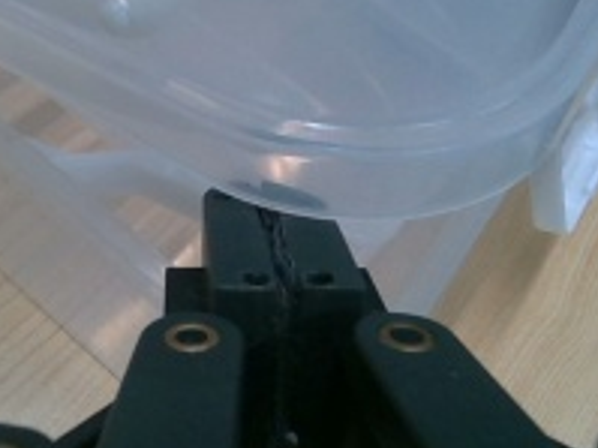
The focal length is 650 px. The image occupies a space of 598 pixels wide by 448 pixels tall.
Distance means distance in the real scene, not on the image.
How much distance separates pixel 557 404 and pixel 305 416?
8.14 inches

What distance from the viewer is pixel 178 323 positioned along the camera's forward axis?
0.251 feet

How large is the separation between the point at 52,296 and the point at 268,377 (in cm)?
14.5

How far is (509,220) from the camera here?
30.3 cm

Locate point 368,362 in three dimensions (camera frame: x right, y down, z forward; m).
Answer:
(0.007, 0.015, 0.073)

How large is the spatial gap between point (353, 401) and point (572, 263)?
248 millimetres

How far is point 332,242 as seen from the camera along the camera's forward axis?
95 mm

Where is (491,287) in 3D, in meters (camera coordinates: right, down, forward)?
(0.076, 0.025, 0.283)

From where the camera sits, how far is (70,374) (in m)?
0.210

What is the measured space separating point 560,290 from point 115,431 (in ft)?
0.867

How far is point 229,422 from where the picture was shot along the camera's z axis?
0.061 m

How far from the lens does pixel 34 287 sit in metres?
0.208

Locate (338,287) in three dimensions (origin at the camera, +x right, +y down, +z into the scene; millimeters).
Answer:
(4, 8, 83)

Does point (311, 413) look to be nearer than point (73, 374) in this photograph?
Yes

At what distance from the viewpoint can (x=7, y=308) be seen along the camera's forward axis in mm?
213

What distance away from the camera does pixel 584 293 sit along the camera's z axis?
295 millimetres

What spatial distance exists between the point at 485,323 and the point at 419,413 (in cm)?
21.9

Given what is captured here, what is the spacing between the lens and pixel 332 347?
83mm

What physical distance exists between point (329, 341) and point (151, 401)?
0.027m
